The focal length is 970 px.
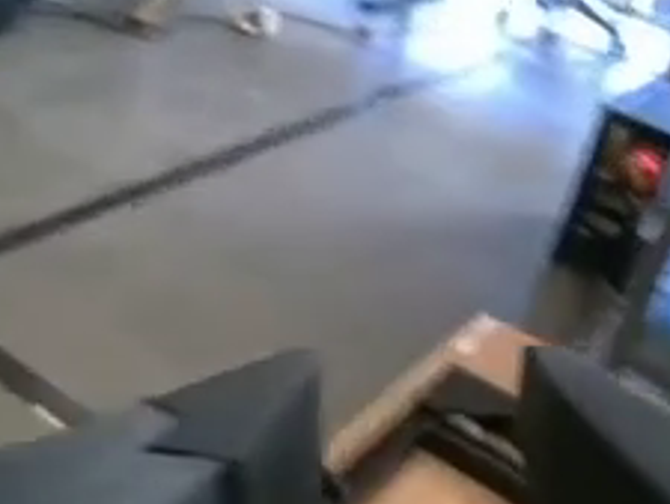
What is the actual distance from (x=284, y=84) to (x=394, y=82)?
50.1cm

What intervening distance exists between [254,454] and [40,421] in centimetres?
185.0

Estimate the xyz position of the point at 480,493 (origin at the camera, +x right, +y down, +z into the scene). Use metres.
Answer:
(0.096, 0.159, 0.642)

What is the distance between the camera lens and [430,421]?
0.672 m

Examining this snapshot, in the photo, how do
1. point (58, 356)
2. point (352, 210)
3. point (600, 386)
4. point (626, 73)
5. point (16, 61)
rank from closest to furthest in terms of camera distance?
1. point (600, 386)
2. point (58, 356)
3. point (352, 210)
4. point (16, 61)
5. point (626, 73)

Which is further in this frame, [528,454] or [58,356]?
[58,356]

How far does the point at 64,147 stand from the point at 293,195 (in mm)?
679

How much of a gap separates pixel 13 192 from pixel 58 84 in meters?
0.745

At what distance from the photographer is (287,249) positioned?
255.8cm

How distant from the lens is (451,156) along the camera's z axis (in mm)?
3274

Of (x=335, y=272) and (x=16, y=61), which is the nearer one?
(x=335, y=272)

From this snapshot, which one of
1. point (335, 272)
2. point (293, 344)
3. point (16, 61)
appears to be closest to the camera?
point (293, 344)

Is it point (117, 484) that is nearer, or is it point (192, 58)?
point (117, 484)

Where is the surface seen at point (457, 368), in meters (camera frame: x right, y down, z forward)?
(0.090, 0.086, 0.724)

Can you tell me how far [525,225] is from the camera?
2.931 meters

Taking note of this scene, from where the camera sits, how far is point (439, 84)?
3.868 meters

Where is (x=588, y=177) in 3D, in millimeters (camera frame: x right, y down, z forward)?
(692, -205, 2651)

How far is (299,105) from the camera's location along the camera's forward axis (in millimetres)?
3406

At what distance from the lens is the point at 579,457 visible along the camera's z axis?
3.39 inches

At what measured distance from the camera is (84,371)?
1.964m

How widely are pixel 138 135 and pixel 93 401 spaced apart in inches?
48.74

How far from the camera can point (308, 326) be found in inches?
89.03

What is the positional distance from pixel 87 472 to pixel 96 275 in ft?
7.461
